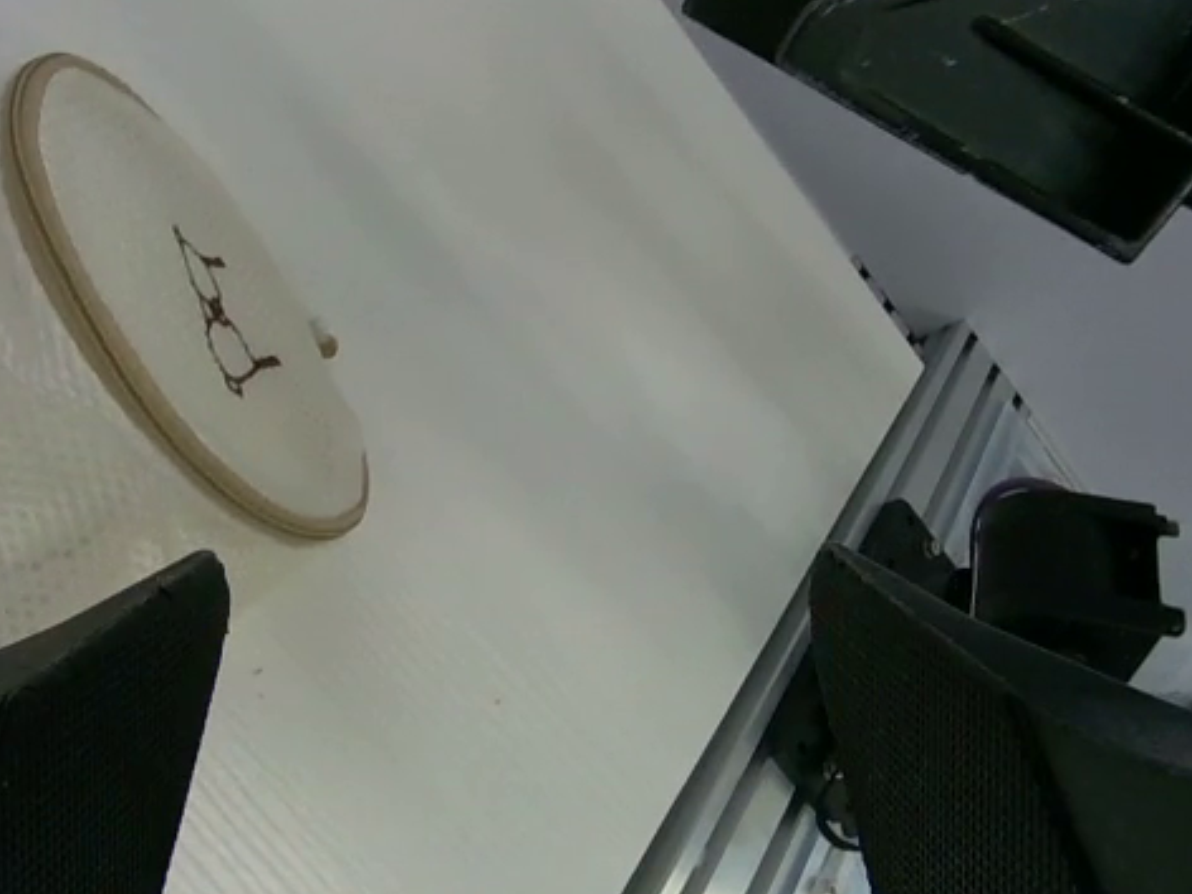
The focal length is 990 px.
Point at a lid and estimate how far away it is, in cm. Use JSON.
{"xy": [165, 284], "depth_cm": 28.3}
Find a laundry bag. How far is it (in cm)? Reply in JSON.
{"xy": [109, 339], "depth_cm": 24.9}
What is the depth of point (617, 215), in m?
0.535
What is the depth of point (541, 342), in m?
0.470
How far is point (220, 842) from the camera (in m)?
0.314
